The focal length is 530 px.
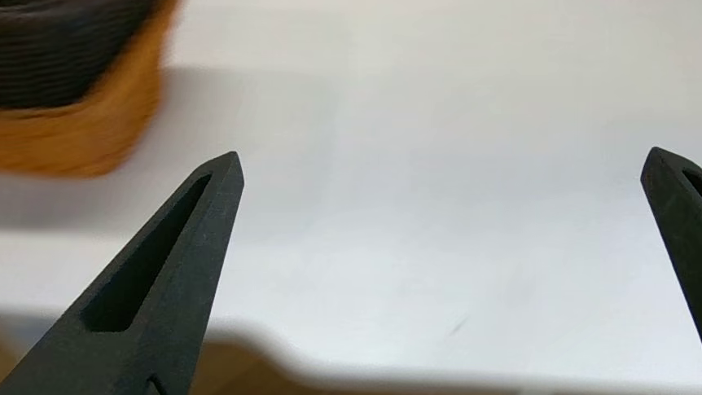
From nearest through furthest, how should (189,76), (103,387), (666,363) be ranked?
(103,387) < (666,363) < (189,76)

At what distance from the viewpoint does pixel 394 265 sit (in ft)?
1.213

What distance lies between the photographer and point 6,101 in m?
0.423

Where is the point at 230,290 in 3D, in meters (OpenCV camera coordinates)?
(-0.082, 0.064, 0.370)

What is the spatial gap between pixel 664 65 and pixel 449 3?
24.1 centimetres

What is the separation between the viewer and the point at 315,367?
326 mm

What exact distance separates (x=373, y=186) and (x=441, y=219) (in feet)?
0.208

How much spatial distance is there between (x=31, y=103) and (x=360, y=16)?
13.24 inches

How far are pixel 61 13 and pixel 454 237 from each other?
12.68 inches

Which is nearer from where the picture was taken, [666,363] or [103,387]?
[103,387]

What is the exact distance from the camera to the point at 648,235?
36.1 cm

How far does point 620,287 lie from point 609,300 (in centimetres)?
1.4

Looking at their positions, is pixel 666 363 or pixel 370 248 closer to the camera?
pixel 666 363

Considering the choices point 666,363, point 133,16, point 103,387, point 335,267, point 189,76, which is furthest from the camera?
point 189,76

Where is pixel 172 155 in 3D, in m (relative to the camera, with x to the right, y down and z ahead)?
(-0.154, -0.036, 0.469)

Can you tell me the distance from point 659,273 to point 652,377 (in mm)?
76

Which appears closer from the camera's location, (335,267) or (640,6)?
(335,267)

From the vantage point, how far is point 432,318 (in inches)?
13.35

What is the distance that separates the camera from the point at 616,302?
33.1 centimetres

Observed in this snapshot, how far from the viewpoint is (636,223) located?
369 mm

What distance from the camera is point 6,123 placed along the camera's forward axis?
1.329 feet

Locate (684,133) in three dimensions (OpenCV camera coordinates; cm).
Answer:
(28.4, -5.5, 42.3)

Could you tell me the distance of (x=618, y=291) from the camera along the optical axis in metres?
0.336
